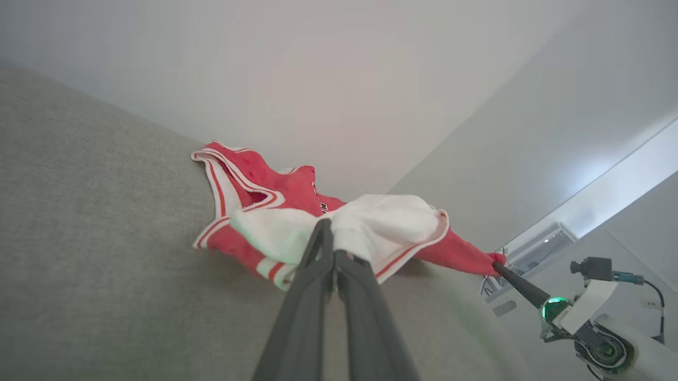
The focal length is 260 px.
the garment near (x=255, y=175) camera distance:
307 millimeters
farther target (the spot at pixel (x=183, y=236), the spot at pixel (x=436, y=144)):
the spot at pixel (x=436, y=144)
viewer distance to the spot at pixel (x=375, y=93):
507 millimeters
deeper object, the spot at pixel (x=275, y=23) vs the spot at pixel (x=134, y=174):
the spot at pixel (x=275, y=23)
